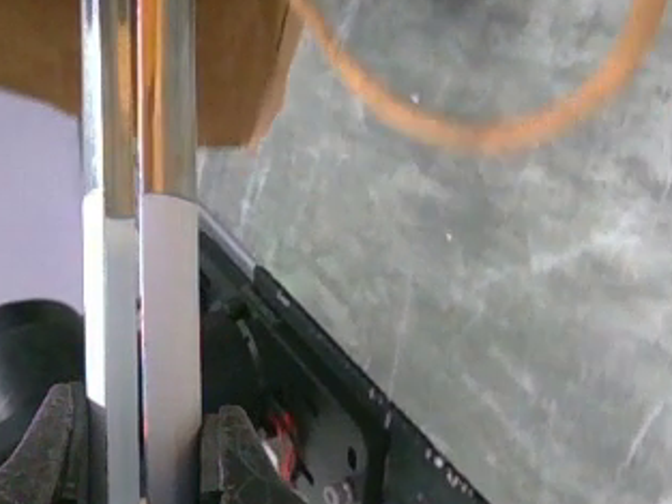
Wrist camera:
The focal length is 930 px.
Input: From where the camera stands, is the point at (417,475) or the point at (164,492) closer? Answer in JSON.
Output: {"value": "point at (164,492)"}
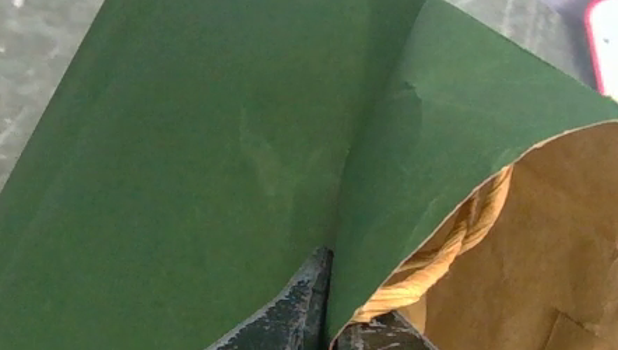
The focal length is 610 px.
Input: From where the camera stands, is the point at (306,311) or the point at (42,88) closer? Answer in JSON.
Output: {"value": "point at (306,311)"}
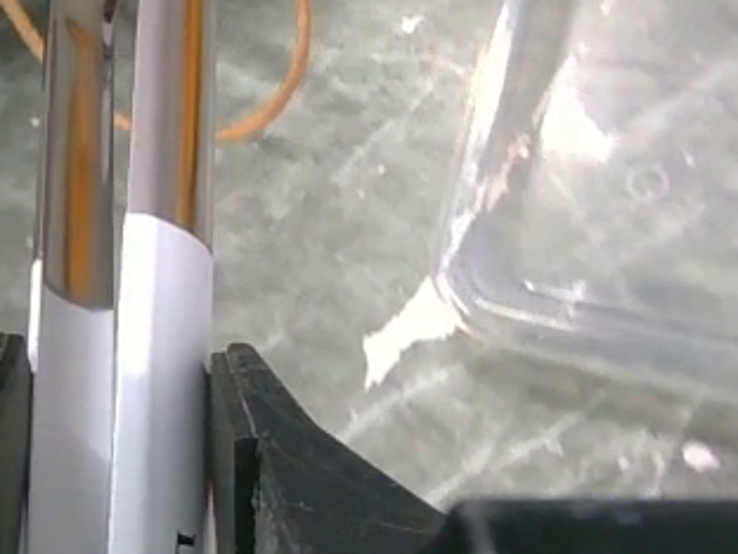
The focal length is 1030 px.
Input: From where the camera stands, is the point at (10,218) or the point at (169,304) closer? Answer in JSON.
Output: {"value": "point at (169,304)"}
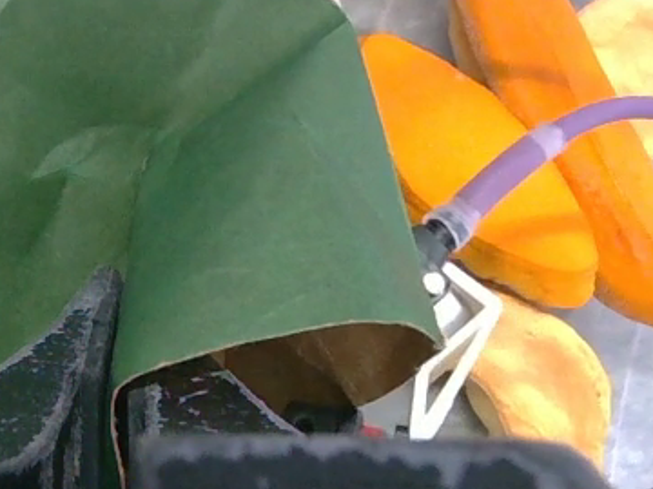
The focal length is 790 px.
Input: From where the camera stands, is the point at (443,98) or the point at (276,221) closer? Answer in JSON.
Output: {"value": "point at (276,221)"}
